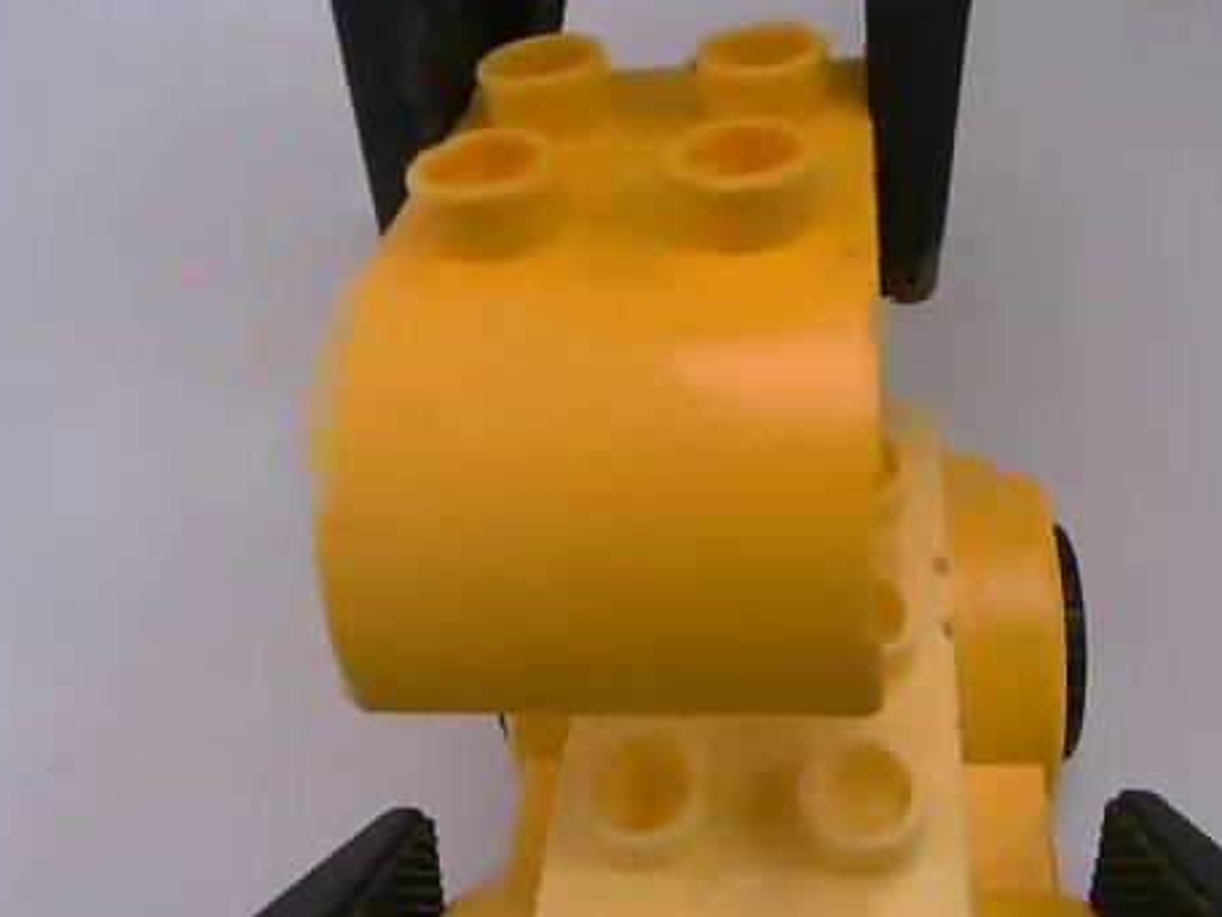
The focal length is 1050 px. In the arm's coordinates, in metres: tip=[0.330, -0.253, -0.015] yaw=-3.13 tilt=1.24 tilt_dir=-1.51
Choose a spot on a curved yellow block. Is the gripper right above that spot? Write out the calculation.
Curved yellow block: at (598, 489)
Where the gripper would land: (768, 861)
Offset right in the picture ≈ -0.001 m
Offset up in the picture ≈ -0.003 m
Picture right, in the arm's axes = (cos(yaw), sin(yaw)) = (cos(-3.13), sin(-3.13)) = (-1.000, -0.012)
Picture up, in the arm's axes = (-sin(yaw), cos(yaw)) = (0.012, -1.000)
Move = offset right × picture right + offset up × picture up = -0.001 × (-1.000, -0.012) + (-0.003) × (0.012, -1.000) = (0.001, 0.003) m
New position = tip + move = (0.330, -0.253) + (0.001, 0.003) = (0.331, -0.250) m
Distance to move = √(0.001² + 0.003²) = 0.003 m
Lined up (within 0.02 m)? 0.003 < 0.02, so yes
